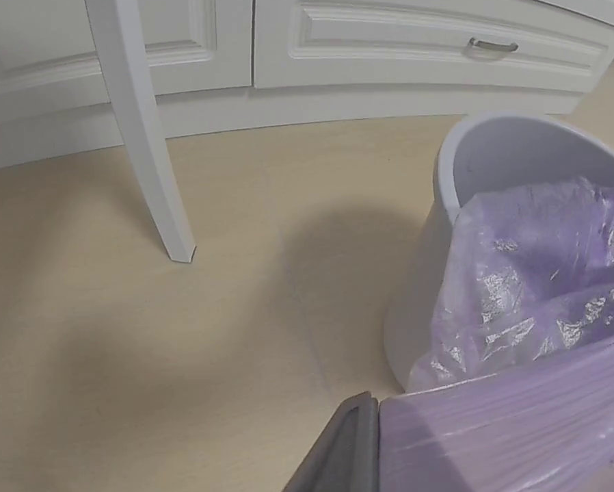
**Question:** Guess how far the point at (63, 213) is from the lens. Answer in a sentence.
**Answer:** The point at (63, 213) sits about 44.4 cm away.

**Question:** Can you estimate how far the point at (151, 412) is from the point at (340, 326)? Tell me briefly.
**Answer:** Roughly 21.4 cm in a straight line.

**Question:** What is the distance between the camera and the point at (535, 5)? Answer in a sentence.
**Answer:** That's 42.9 cm.

**Question:** The point at (151, 412) closer than the point at (288, 53)? (yes/no)
**Answer:** Yes

**Question:** Checking: how far is the point at (232, 211) from my camera right now? Answer in a sentence.
**Answer:** That's 46.5 cm.

